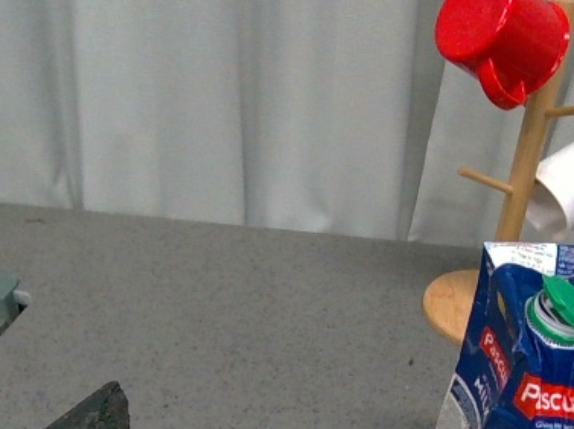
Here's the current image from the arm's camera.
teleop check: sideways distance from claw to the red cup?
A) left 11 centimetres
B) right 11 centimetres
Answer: B
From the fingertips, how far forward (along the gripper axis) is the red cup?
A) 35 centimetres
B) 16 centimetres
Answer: A
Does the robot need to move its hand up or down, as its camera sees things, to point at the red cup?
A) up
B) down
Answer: A
